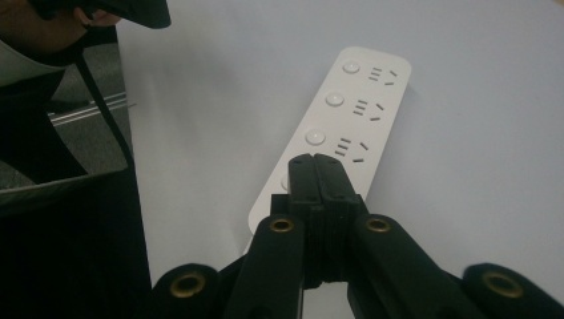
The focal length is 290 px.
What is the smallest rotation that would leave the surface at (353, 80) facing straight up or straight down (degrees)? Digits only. 1
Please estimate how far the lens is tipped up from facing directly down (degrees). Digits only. 32
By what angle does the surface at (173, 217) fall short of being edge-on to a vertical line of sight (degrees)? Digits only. 90
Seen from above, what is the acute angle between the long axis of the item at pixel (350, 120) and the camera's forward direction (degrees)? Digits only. 31
